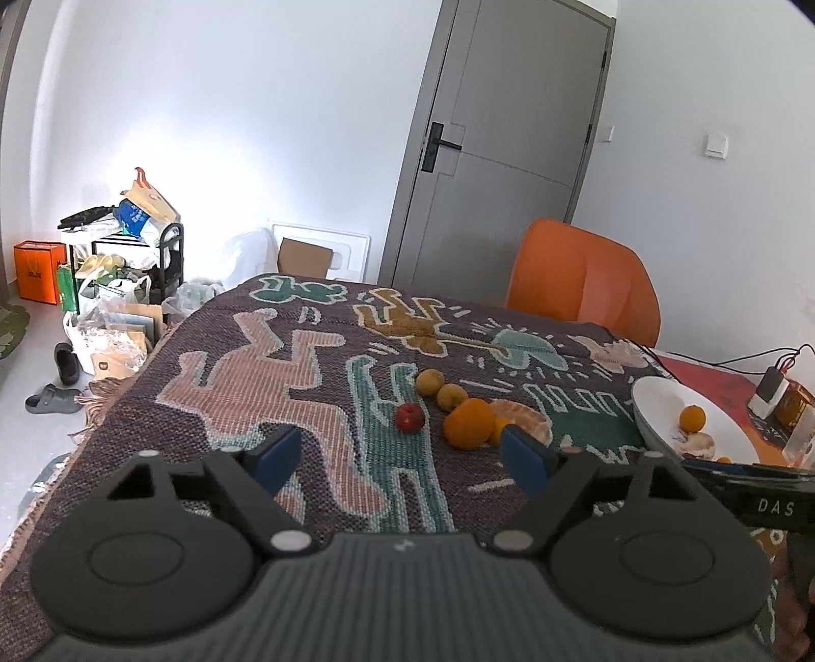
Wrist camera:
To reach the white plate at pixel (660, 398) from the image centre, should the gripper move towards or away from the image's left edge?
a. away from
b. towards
a. away from
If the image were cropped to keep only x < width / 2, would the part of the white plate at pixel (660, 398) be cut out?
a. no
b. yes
b. yes
